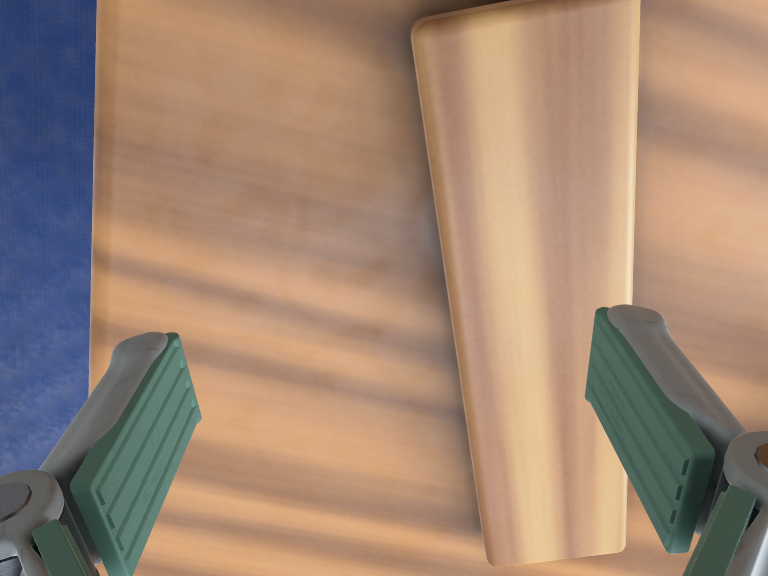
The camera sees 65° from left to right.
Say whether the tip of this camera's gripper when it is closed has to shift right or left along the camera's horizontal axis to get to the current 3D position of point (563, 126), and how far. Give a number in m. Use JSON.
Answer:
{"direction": "right", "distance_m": 0.058}

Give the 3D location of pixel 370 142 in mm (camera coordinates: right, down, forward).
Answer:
(-5, -53, 221)

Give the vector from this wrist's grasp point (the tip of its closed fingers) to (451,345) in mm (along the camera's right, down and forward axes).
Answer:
(29, 7, 130)

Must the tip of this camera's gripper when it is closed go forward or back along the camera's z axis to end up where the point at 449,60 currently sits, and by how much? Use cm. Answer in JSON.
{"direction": "forward", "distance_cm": 5.2}

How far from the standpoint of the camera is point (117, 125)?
0.217 m

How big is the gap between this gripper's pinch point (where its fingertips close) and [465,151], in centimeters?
9.5

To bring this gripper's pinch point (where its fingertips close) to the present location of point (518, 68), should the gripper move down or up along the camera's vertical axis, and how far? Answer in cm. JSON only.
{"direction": "up", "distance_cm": 8.7}

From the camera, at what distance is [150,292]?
25.1 centimetres

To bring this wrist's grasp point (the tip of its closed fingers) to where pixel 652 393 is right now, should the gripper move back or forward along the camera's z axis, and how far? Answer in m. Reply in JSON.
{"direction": "back", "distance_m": 0.030}

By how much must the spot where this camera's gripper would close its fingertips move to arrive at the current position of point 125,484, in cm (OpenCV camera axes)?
(-4.6, 1.6, -3.1)

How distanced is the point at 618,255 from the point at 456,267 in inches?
2.33

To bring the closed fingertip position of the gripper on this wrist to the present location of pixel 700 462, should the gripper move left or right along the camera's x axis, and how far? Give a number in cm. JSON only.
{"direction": "right", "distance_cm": 4.8}

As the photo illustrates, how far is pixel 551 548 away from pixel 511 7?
0.809 feet

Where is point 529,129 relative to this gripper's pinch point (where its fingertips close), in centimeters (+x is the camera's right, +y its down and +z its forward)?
(4.7, -7.0, 6.2)

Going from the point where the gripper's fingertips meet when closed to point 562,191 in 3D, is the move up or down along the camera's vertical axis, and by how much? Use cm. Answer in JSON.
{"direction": "up", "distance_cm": 5.2}

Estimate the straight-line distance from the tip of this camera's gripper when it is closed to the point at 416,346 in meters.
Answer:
0.131

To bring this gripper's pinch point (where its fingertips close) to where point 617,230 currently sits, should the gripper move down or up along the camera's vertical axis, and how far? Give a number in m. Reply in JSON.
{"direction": "up", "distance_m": 0.039}

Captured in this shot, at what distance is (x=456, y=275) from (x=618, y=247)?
0.059m

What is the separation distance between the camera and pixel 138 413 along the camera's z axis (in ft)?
0.366

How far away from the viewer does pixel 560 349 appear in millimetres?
240
